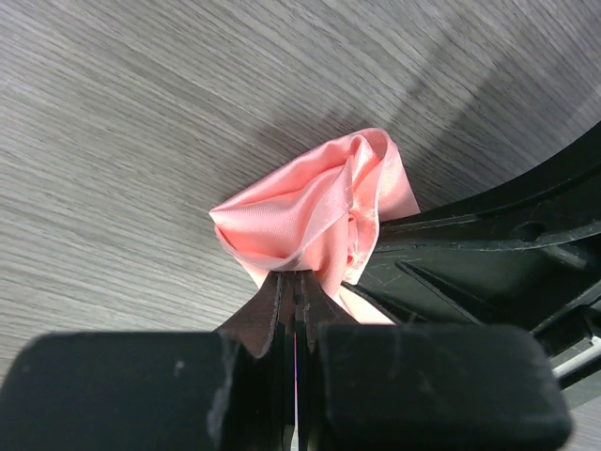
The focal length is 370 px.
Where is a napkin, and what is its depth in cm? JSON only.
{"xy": [310, 211], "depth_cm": 13.3}
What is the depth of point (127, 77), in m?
0.120
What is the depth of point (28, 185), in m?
0.128
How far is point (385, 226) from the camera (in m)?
0.148
